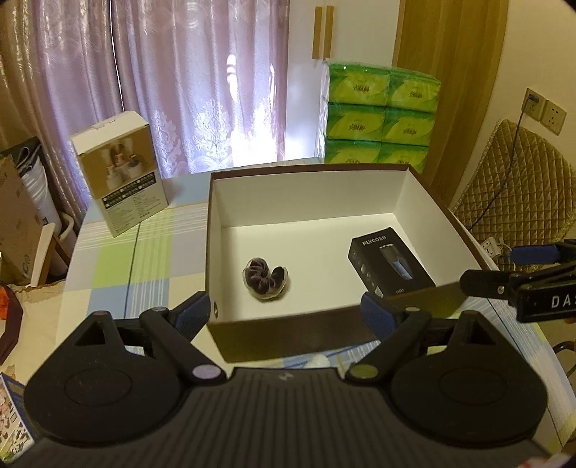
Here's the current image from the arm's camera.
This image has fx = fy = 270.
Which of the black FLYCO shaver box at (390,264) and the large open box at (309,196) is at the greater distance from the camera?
The large open box.
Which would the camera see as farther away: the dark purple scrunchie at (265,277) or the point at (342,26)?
The point at (342,26).
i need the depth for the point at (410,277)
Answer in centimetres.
Roughly 35.0 cm.
